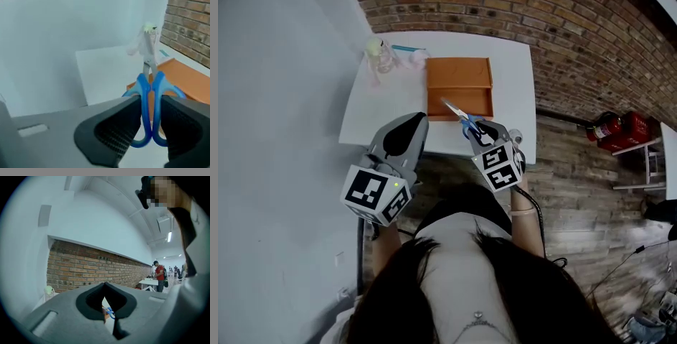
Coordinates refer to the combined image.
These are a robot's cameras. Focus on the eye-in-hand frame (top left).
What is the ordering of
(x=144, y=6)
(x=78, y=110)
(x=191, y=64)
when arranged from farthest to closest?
(x=144, y=6), (x=191, y=64), (x=78, y=110)

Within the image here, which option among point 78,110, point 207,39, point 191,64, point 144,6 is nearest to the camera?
point 78,110

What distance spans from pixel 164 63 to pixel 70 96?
2.484 ft

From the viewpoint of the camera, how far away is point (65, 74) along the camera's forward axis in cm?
79.2

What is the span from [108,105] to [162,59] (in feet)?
1.728

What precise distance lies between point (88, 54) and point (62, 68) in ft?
0.897

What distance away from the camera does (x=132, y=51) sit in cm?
58.4

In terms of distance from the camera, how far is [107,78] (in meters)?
0.437

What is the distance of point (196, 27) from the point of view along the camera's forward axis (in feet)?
1.292

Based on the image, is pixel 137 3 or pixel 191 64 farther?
pixel 137 3

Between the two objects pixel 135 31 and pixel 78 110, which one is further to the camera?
pixel 135 31

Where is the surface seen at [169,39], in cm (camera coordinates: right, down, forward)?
(44.2, -30.2, 62.5)

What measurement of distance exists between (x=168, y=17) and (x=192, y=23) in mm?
206

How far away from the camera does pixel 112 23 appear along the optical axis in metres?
0.654

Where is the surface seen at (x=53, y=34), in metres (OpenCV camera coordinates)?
(-0.315, -0.257, 0.614)

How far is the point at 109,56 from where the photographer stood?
56.1 centimetres

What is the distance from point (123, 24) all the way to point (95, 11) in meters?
0.212

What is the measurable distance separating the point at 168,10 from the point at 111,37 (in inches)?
18.15

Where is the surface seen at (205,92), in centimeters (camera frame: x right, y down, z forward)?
(29.0, 5.2, 24.4)

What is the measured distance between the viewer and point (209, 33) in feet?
1.104

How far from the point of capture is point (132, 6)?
2.042 feet

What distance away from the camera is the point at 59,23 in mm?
590

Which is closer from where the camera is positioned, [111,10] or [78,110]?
[78,110]
